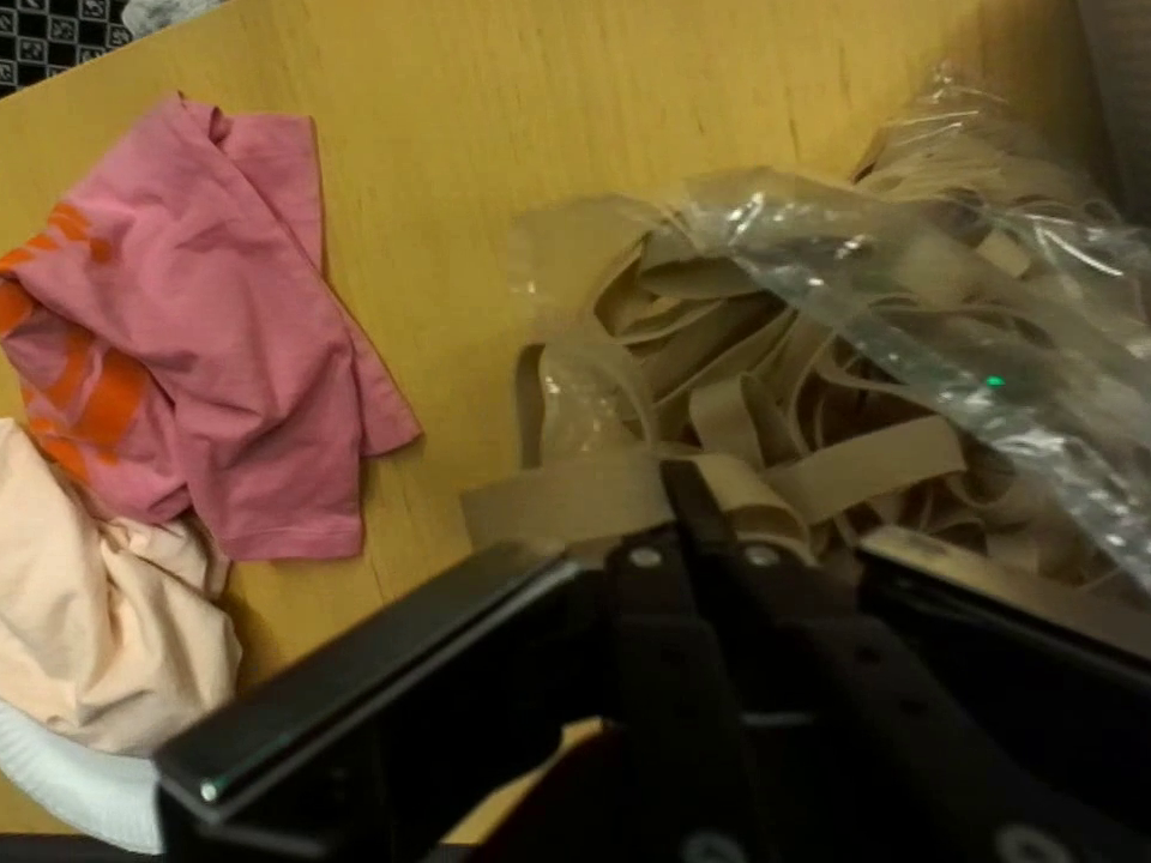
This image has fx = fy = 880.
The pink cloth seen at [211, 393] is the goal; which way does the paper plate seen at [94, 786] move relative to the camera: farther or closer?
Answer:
Closer.
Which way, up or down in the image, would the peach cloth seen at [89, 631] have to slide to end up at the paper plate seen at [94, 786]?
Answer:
Down.
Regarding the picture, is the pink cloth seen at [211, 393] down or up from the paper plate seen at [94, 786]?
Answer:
Up.
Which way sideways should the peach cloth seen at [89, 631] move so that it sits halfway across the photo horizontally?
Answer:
Right.
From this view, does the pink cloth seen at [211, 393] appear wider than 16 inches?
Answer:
No.
